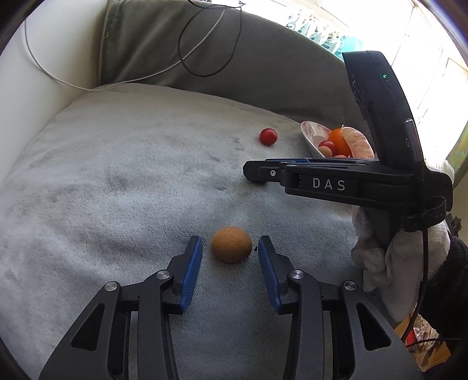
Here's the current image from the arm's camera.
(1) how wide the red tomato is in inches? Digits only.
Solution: 1.0
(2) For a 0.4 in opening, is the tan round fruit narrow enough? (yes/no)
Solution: No.
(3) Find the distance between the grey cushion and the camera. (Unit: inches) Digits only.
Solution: 5.2
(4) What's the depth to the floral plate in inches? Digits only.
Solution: 11.4
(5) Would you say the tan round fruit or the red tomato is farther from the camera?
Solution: red tomato
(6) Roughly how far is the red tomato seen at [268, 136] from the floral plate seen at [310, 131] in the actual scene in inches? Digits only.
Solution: 4.4
